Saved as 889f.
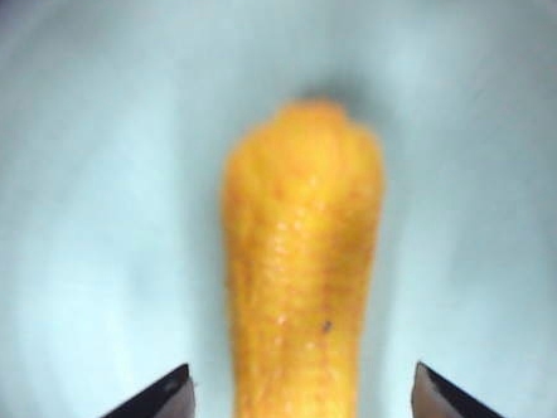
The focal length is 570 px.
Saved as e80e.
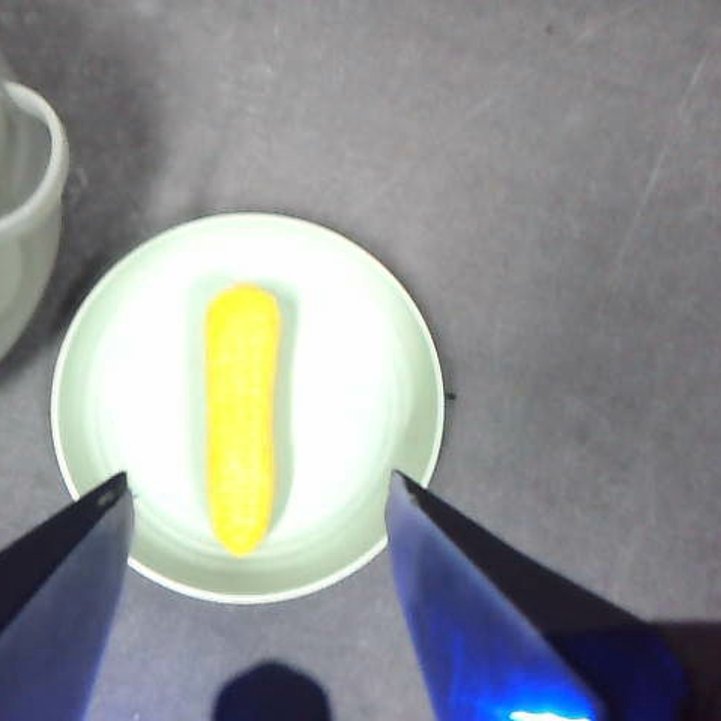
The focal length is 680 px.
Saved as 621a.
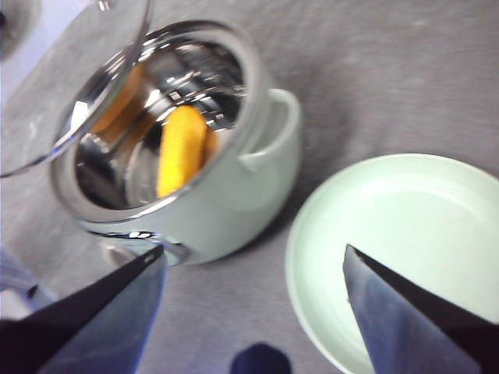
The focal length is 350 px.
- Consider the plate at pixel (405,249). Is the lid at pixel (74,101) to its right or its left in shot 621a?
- left
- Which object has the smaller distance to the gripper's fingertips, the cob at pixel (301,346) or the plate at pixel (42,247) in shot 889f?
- the cob
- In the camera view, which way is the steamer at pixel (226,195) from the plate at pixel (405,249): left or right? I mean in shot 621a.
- left
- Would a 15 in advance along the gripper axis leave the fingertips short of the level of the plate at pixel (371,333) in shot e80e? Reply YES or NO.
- NO
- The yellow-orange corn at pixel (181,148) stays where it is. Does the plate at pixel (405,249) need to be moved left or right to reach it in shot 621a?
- left
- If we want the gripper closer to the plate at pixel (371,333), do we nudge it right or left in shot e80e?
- right
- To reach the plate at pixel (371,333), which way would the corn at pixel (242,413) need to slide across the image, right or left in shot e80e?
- right
